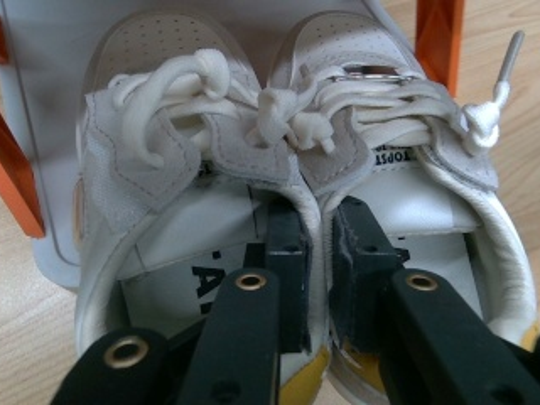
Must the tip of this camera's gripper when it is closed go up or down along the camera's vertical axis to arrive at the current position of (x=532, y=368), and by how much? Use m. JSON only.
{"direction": "down", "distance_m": 0.019}

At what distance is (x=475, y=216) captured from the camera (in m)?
0.09

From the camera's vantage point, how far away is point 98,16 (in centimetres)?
23.1

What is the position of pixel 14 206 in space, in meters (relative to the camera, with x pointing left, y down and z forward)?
(0.109, 0.002, 0.158)

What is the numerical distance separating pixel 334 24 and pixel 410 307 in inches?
4.92

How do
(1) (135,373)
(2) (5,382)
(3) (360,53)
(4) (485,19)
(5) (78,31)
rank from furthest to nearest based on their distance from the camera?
(4) (485,19) → (5) (78,31) → (2) (5,382) → (3) (360,53) → (1) (135,373)

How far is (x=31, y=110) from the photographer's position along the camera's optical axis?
19.9cm

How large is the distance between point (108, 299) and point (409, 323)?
0.213 feet

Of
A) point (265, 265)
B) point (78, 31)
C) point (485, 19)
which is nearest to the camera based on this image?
point (265, 265)

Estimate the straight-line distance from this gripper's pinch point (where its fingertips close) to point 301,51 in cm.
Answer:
6.8

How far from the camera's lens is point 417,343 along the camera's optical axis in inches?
2.28

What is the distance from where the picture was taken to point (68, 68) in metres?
0.21

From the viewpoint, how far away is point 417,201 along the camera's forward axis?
3.69 inches

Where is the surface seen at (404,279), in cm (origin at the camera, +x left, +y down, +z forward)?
(-2.6, 1.5, 7.1)

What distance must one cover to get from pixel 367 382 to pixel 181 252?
0.06m

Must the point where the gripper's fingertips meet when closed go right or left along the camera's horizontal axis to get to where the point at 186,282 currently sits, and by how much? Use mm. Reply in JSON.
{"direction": "left", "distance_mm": 34}

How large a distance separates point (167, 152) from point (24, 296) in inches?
5.14

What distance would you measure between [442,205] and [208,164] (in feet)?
0.20

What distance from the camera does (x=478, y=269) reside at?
9.8cm

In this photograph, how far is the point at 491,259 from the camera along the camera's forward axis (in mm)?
94

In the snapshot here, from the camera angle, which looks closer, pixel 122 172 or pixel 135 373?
pixel 135 373

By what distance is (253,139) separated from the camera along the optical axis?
0.296ft

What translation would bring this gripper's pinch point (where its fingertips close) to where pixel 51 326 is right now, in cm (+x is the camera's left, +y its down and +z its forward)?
(10.9, 4.7, 5.0)

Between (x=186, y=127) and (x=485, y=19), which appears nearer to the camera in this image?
(x=186, y=127)

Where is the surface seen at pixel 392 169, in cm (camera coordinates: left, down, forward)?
(-3.2, -0.9, 9.5)
